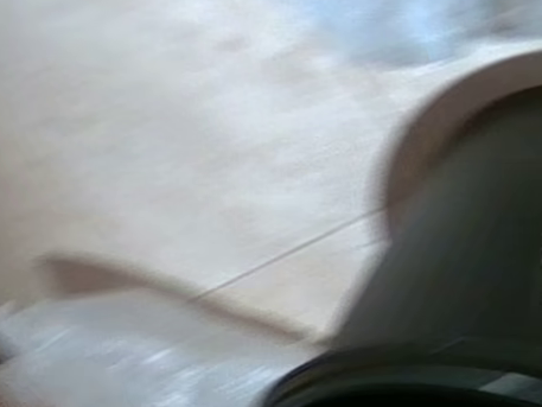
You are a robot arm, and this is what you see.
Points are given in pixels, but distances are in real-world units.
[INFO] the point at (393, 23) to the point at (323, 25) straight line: 4.9 centimetres
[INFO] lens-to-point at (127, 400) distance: 71.3 centimetres
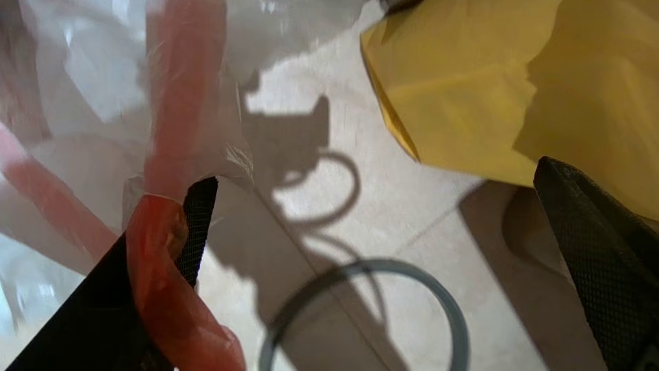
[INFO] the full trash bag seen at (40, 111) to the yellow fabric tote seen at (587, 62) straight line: 41.5 centimetres
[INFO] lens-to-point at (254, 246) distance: 46.2 centimetres
